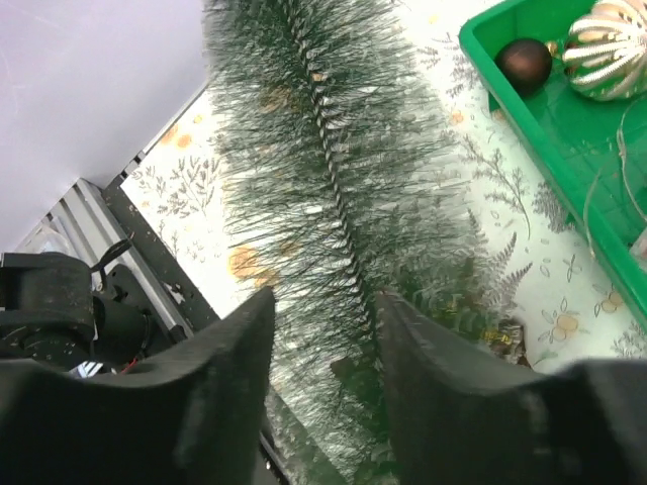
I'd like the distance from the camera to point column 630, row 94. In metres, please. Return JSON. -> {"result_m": 0.293}
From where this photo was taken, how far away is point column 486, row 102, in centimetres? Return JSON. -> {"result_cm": 37.0}
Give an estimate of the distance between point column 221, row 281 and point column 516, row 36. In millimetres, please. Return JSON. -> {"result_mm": 363}
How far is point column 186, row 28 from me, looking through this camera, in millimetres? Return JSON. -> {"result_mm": 572}
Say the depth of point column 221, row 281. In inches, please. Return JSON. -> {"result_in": 16.4}
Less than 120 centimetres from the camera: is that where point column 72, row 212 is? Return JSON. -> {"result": true}
